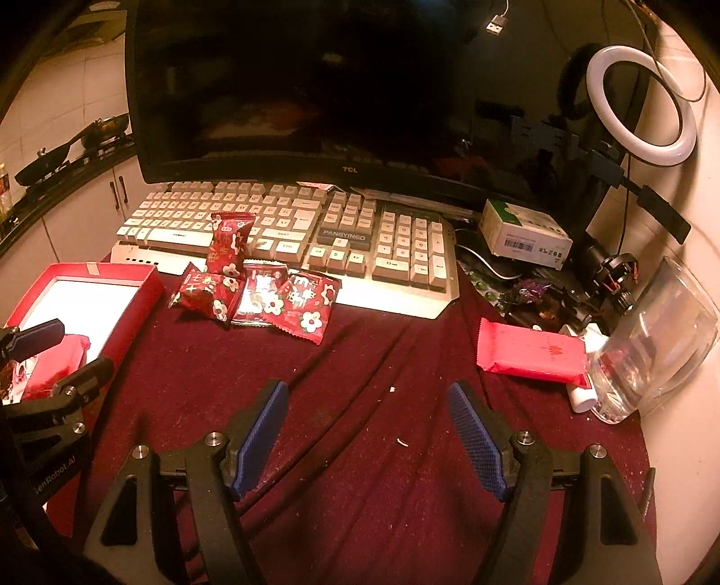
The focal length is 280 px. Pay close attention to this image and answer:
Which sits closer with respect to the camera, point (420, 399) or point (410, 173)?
point (420, 399)

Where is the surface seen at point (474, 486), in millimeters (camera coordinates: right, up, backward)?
(69, -113, -142)

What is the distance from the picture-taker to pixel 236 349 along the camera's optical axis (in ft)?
0.645

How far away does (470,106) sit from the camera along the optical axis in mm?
227

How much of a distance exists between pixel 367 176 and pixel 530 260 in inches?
8.78

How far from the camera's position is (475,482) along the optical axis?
0.472 ft

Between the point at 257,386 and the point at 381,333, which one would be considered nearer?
the point at 257,386

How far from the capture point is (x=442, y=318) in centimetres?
25.0

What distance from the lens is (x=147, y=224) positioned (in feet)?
0.856

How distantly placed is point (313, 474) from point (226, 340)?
0.407ft

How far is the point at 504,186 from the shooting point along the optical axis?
0.297m

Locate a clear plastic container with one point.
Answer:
(662, 342)

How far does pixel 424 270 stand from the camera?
0.259m

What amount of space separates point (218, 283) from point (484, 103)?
0.324m

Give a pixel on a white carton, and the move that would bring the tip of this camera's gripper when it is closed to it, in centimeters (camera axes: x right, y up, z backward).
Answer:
(522,234), offset (16.8, 11.8, -12.9)

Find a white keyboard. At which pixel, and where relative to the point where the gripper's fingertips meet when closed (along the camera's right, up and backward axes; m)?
(288, 225), offset (-0.084, 0.126, -0.149)

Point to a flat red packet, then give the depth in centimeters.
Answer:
[531, 351], 20.4 centimeters

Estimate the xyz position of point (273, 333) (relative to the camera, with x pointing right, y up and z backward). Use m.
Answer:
(-0.074, -0.019, -0.213)

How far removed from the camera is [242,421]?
7.9 centimetres

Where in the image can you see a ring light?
[639,104]

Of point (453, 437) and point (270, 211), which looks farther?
point (270, 211)

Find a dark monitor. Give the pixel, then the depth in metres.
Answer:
(315, 90), 0.235 metres

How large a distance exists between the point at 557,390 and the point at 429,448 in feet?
0.453
